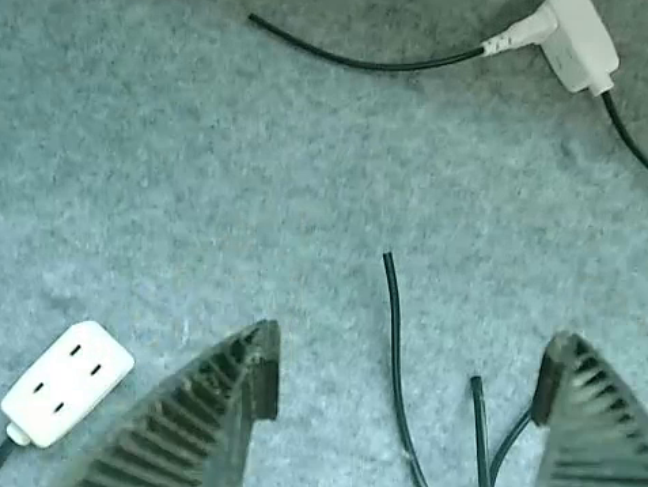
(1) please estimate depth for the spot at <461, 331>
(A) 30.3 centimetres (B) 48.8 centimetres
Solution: A
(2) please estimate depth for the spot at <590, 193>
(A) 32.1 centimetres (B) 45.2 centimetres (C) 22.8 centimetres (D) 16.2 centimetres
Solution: A
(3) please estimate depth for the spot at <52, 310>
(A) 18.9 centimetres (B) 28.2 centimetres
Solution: B
